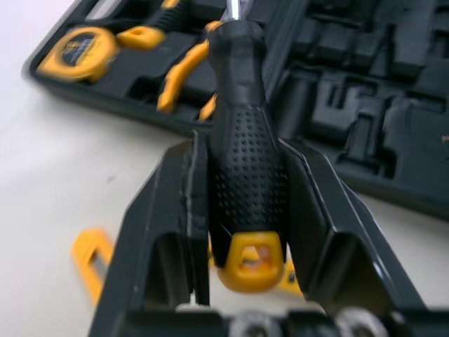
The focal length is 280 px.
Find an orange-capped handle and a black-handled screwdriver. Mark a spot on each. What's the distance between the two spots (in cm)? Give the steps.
Orange-capped handle: at (242, 277), depth ≈ 7.0 cm
Black-handled screwdriver: at (248, 187), depth ≈ 7.2 cm
Offset across the image ≈ 2.3 cm
Depth offset = 7.2 - 7.0 = 0.2 cm
Total distance = √(offset across the image² + depth offset²) = √(2.3² + 0.2²) = 2.3 cm
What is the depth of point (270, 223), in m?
0.071
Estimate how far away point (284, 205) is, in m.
0.074
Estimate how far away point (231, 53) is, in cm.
8.9
